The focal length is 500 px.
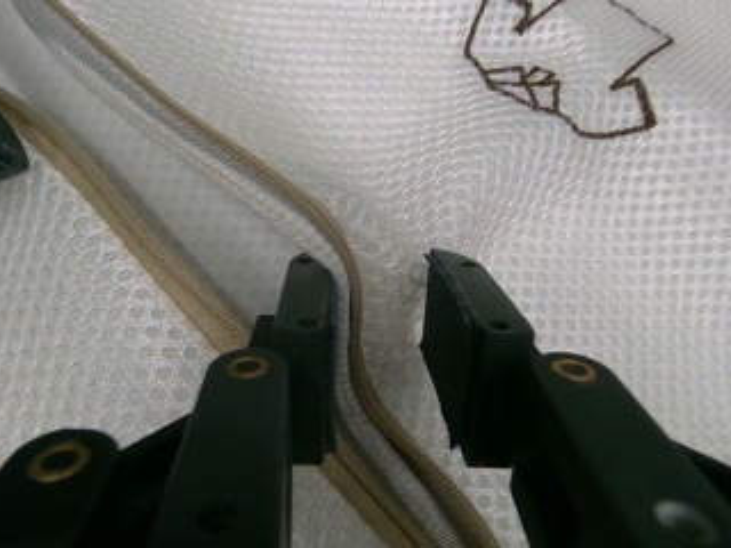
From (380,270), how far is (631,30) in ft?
0.402

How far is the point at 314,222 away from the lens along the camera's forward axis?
9.9 centimetres

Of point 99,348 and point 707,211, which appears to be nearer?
point 99,348

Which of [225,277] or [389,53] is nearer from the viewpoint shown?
[225,277]

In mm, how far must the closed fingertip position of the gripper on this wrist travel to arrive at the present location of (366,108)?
46

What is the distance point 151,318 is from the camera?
8.8 cm

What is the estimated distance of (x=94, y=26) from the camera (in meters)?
0.101

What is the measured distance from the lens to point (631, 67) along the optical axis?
146 mm

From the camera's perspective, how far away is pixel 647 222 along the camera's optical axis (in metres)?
0.125

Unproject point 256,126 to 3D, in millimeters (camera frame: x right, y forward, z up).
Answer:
(-24, 107, 32)

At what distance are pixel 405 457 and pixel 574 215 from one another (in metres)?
0.071

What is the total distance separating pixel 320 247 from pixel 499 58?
0.083 metres

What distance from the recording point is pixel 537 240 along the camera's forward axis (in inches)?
4.54

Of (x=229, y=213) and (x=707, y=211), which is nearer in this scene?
(x=229, y=213)

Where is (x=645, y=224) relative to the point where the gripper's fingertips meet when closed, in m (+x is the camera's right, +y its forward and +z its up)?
(0.066, 0.012, 0.018)

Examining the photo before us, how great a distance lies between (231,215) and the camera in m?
0.100

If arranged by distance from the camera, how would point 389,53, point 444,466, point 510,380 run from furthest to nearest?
point 389,53, point 444,466, point 510,380

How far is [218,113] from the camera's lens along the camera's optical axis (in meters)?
0.105

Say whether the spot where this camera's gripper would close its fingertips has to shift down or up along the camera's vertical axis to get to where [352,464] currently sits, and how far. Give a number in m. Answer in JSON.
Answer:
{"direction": "down", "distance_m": 0.027}

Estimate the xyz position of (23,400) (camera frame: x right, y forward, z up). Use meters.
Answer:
(-0.059, 0.082, -0.022)

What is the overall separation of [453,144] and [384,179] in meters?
0.020

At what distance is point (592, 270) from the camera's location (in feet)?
0.382

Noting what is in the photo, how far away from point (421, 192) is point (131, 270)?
62 mm

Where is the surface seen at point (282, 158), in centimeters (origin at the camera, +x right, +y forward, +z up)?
(-1.8, 10.5, 2.5)

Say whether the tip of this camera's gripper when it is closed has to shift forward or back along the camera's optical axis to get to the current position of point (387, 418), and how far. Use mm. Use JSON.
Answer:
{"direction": "back", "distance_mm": 22}

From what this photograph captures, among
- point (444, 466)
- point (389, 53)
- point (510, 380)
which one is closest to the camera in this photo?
point (510, 380)
